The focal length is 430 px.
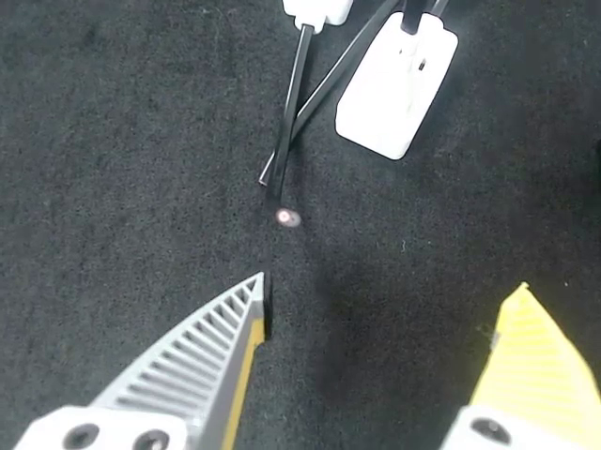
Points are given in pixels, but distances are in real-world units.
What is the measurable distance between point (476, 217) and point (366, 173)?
0.04m

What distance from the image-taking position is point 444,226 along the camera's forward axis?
16.1cm

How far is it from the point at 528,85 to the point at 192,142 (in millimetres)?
137

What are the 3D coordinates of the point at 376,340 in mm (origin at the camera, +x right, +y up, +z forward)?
(31, -44, 155)

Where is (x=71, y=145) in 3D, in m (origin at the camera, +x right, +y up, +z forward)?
(-0.092, 0.031, 0.180)

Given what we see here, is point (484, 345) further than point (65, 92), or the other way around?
point (65, 92)

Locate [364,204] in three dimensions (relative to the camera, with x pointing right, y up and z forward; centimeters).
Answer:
(2.9, 0.6, 16.5)

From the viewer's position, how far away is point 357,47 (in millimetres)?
178

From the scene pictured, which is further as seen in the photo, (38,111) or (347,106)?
(38,111)

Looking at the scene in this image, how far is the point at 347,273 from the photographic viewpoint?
0.16 m

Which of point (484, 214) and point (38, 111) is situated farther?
point (38, 111)

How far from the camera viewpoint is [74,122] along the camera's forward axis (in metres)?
0.18

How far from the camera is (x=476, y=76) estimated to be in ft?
0.57

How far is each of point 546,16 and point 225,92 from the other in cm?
13.6

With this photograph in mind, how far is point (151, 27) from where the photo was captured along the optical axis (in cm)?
18.8

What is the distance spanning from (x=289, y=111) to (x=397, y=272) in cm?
7.6

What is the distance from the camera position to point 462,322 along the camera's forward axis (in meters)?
0.15

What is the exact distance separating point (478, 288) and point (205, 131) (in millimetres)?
122

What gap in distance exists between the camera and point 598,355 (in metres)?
0.15

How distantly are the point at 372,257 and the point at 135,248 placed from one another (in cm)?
9.2

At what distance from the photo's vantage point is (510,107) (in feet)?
0.55
